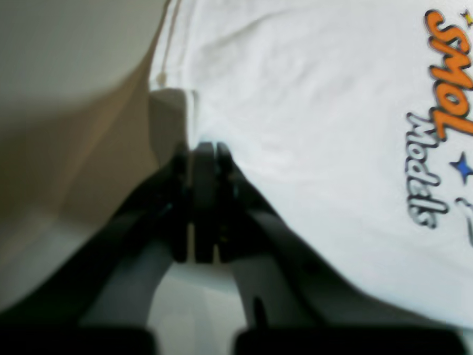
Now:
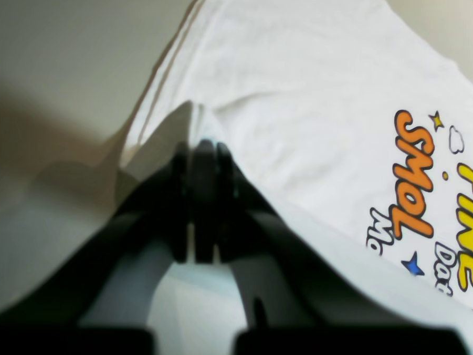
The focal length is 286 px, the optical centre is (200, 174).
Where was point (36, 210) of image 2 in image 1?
[83, 141]
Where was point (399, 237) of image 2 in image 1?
[443, 138]
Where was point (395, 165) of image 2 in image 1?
[430, 67]
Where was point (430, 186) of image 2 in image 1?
[471, 84]
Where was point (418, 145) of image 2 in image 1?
[453, 44]
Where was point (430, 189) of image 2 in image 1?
[472, 88]
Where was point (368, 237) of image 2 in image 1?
[408, 142]
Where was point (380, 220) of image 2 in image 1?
[421, 124]
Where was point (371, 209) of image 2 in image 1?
[408, 115]
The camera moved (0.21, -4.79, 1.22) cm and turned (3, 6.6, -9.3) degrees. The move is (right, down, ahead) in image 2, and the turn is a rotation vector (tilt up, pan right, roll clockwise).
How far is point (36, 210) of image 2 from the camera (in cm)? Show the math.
In image 1: (83, 141)
Lens distortion: small
Without the rotation = (83, 141) rotated by (-3, -6.6, 9.3) degrees = (50, 133)
Disparity in y = 133 - 210 = -77 px
Pixels from centre = 133 - 174 = -41 px
Depth = (focal length · move down - pixels from centre · move ahead) / disparity = (286 · (-4.79) - (-41) · 1.22) / (-77) = (-1369.94 - (-50.02)) / (-77) = -1319.92 / (-77) = 17.1 cm
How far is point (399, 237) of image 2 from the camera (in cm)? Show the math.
In image 1: (443, 138)
Lens distortion: small
Without the rotation = (443, 138) rotated by (-3, -6.6, 9.3) degrees = (392, 189)
Disparity in y = 189 - 237 = -48 px
Pixels from centre = 189 - 174 = 15 px
Depth = (focal length · move down - pixels from centre · move ahead) / disparity = (286 · (-4.79) - 15 · 1.22) / (-48) = (-1369.94 - 18.3) / (-48) = -1388.24 / (-48) = 28.9 cm
